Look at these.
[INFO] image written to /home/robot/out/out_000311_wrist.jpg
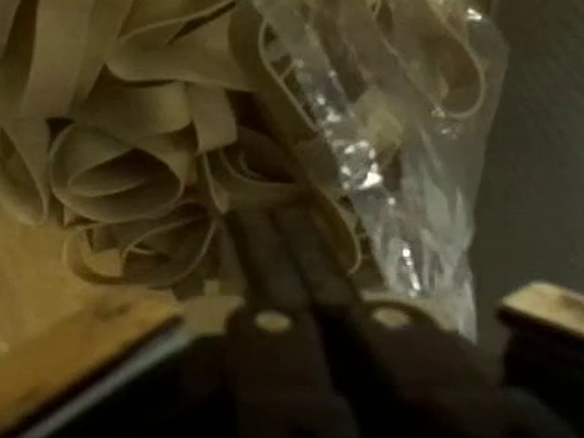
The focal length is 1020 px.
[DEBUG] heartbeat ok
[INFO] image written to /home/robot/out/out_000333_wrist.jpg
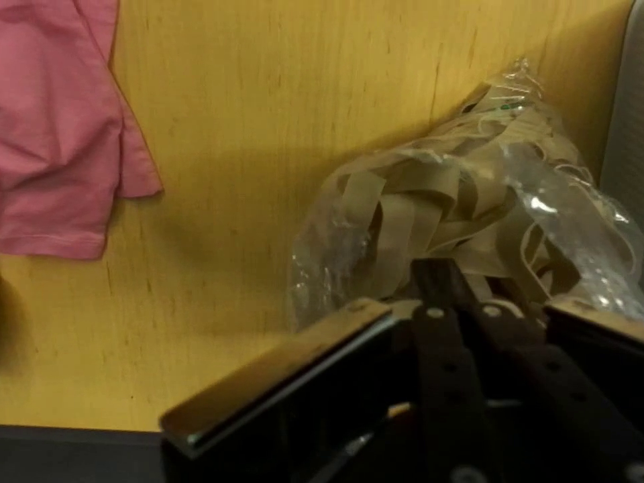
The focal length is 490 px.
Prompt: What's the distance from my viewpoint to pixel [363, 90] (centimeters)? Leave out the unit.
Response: 31.9

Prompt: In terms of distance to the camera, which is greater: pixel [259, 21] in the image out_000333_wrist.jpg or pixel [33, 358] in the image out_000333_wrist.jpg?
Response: pixel [33, 358] in the image out_000333_wrist.jpg

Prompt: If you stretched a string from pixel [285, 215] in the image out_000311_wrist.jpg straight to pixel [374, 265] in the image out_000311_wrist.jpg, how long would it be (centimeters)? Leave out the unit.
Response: 5.7

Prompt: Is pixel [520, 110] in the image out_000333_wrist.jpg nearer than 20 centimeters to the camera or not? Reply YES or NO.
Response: NO

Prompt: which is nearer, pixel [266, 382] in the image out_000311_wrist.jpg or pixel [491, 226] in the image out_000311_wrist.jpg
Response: pixel [266, 382] in the image out_000311_wrist.jpg

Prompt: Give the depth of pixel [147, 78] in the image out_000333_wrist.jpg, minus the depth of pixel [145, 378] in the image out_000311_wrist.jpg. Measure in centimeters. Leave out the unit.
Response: 21.7

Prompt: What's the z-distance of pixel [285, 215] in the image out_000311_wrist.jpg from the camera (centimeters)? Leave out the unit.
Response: 16.7

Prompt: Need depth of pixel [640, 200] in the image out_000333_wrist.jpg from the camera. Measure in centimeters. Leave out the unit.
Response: 27.9

